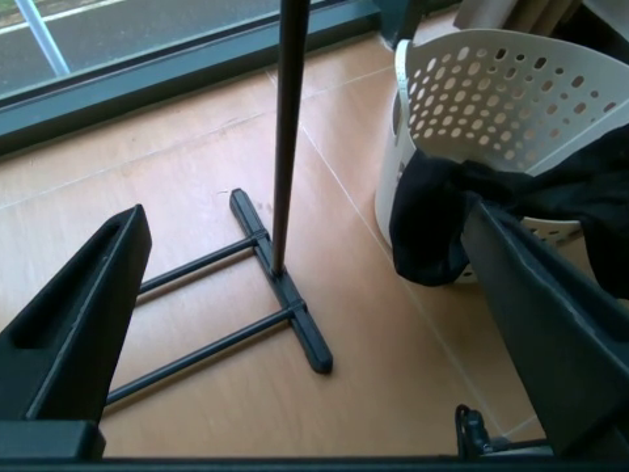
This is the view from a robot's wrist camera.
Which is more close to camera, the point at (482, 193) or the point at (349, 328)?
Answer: point at (482, 193)
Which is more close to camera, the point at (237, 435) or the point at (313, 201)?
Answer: point at (237, 435)
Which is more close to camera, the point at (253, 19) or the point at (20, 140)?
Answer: point at (20, 140)
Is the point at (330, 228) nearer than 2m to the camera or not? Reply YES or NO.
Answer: YES
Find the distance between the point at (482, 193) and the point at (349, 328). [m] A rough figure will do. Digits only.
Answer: 0.35
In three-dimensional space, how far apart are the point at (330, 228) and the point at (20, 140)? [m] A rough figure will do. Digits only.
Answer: 0.68
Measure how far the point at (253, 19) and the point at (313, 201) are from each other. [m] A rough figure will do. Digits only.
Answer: 0.48
